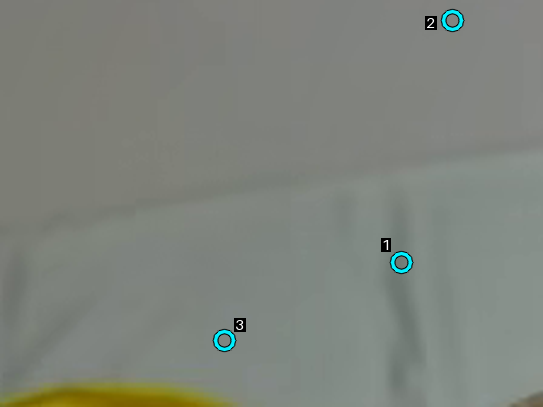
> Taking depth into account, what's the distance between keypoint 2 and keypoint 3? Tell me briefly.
I'd say 29.1 centimeters.
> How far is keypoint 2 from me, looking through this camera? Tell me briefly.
Roughly 69.0 centimeters from the viewpoint.
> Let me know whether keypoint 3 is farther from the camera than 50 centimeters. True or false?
true
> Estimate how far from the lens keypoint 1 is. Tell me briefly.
Roughly 69.6 centimeters.
